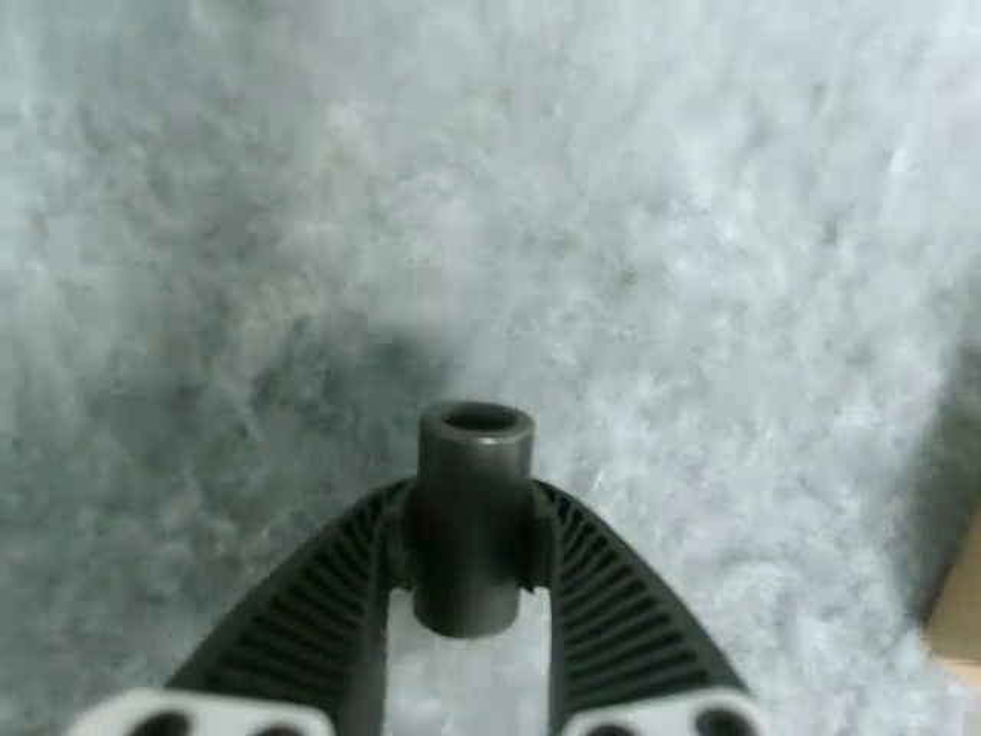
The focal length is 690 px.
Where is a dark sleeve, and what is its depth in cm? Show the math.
Position in the image: (472, 491)
Opposite edges: (475, 402), (475, 637)
Apparent span = 637 − 402 = 235 px
Actual span ≈ 3.9 cm
Distance = focal length × actual span / apparent span = 690 × 3.9 / 235 = 11.5 cm
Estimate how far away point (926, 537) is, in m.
0.167
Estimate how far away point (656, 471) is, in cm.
15.3
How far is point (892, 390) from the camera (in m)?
0.175
